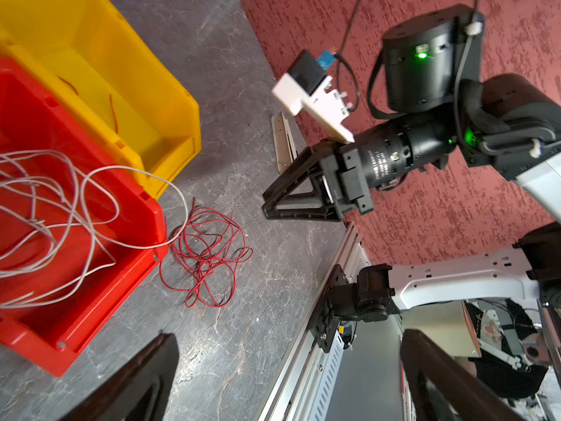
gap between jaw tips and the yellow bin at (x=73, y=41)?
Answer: roughly 14.8 inches
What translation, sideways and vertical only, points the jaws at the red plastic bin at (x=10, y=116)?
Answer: left 8.8 inches, then up 2.5 inches
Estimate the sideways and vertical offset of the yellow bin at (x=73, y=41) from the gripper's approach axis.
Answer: left 9.6 inches, then up 4.9 inches
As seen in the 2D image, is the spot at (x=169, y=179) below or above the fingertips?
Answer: above
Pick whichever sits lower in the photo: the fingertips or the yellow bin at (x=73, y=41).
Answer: the fingertips
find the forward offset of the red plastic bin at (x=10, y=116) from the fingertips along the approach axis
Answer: roughly 5.5 inches
